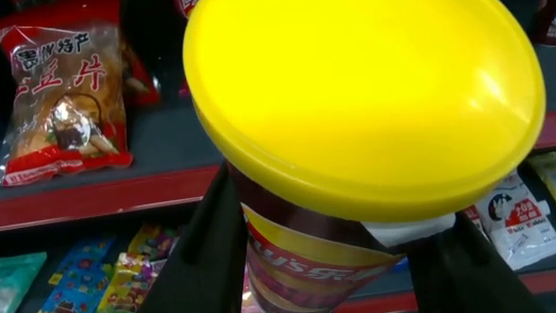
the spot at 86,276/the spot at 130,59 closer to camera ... The spot at 130,59.
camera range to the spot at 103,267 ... 83.8 cm.
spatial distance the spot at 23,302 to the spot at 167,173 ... 69.7 cm.
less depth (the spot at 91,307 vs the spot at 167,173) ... The spot at 167,173.
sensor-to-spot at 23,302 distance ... 82.4 cm.
